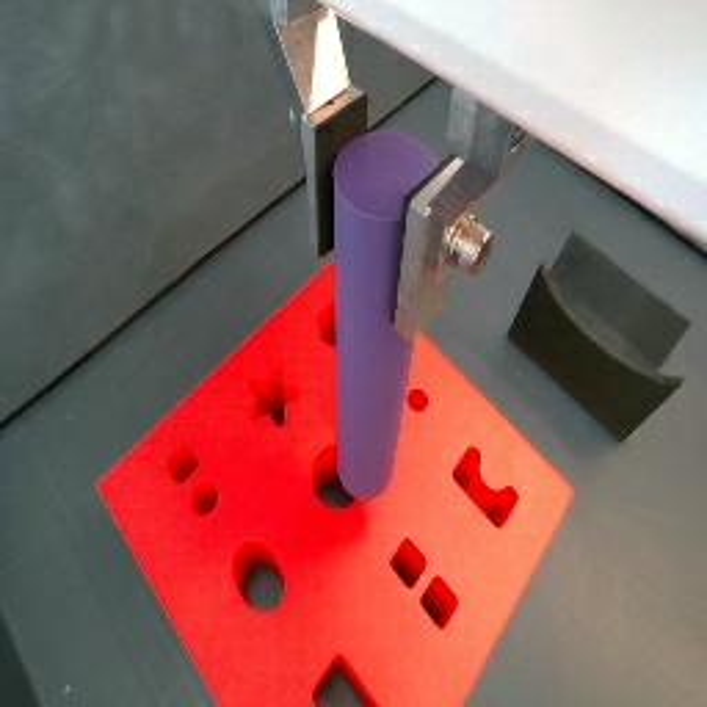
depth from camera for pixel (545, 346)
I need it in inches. 15.0 inches
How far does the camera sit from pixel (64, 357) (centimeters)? 36.1 centimeters
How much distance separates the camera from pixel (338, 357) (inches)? 7.5 inches
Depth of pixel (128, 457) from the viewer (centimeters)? 28.8 centimeters
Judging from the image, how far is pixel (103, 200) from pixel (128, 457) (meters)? 0.182 meters
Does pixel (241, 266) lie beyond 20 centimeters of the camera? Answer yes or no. Yes
